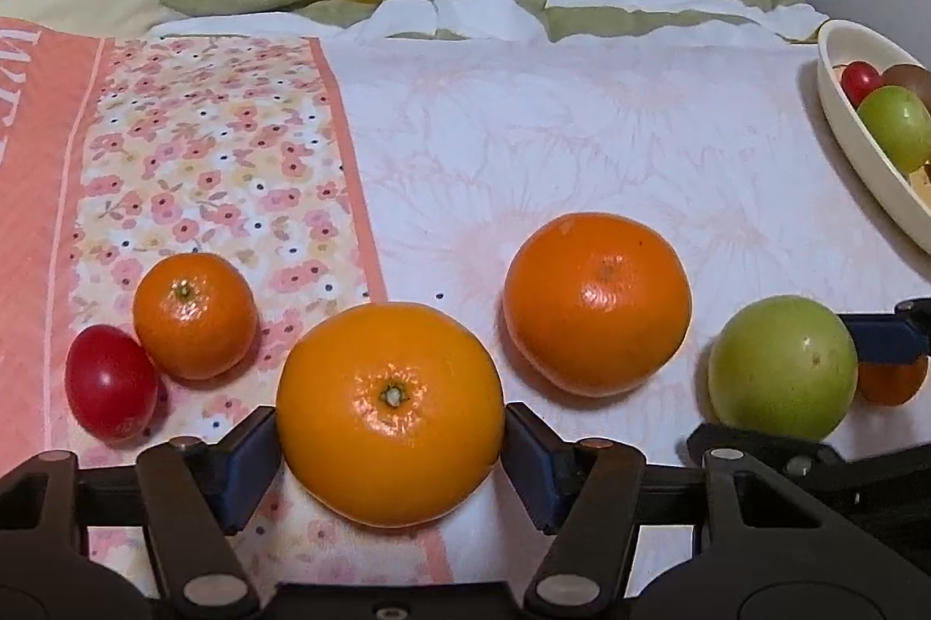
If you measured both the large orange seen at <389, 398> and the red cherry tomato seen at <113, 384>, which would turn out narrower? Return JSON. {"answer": "red cherry tomato"}
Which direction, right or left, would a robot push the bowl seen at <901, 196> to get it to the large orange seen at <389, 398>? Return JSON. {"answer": "left"}
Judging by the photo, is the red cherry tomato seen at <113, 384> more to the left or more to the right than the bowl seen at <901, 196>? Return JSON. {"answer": "left"}
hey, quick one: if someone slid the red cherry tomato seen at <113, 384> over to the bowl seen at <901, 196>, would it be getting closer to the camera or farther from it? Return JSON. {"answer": "farther"}
